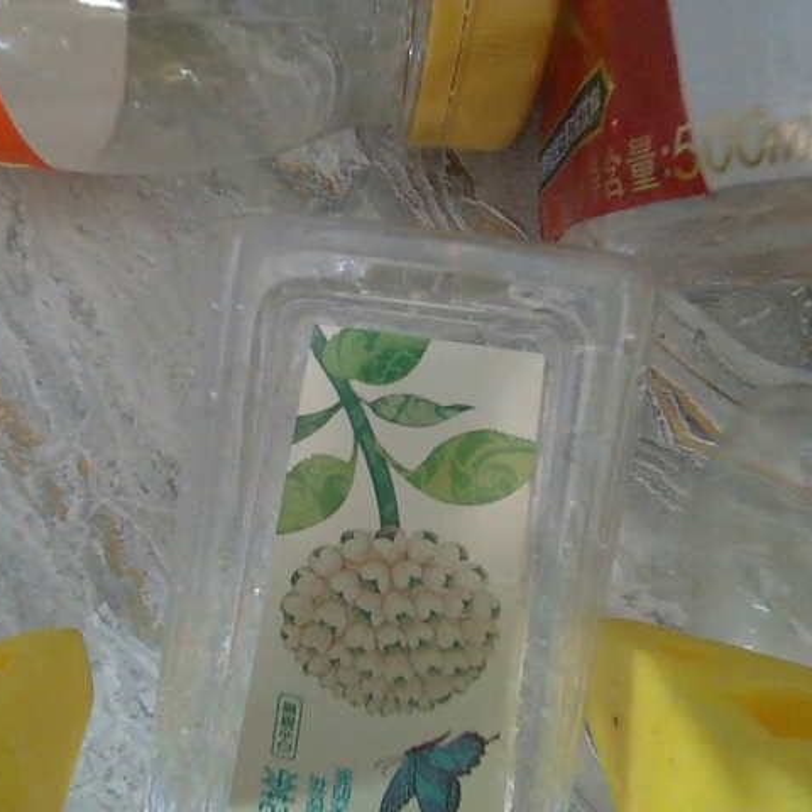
Input: If this image were shown on a transparent display and viewed from its front, is the orange-labelled bottle at (39,76) to the right or left of the flower label at (403,559)?
Output: Left.
Input: If I poke the left side of the orange-labelled bottle at (39,76), as seen in the image, does it move closer to the flower label at (403,559)?
Output: Yes.
